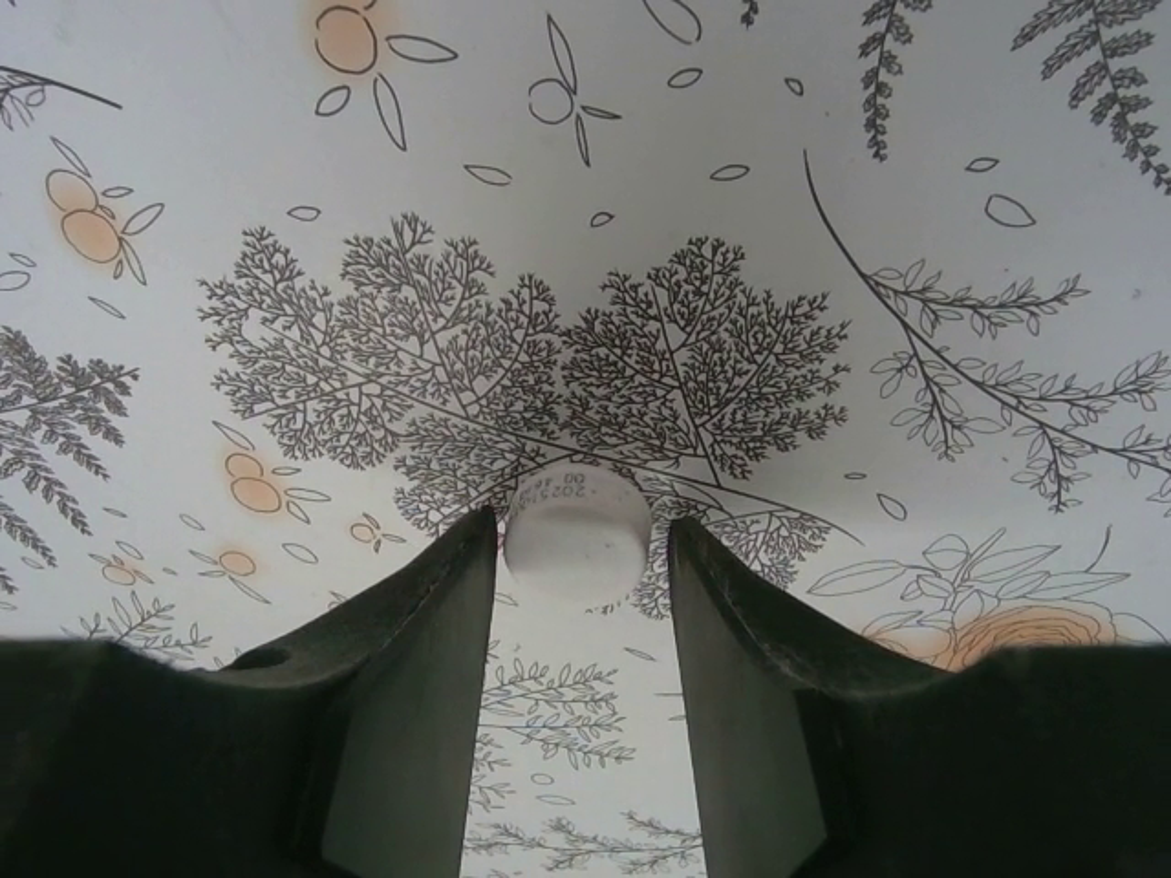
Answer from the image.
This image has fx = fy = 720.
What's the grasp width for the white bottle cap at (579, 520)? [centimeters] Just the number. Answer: 2.7
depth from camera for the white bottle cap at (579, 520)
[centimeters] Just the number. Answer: 13.5
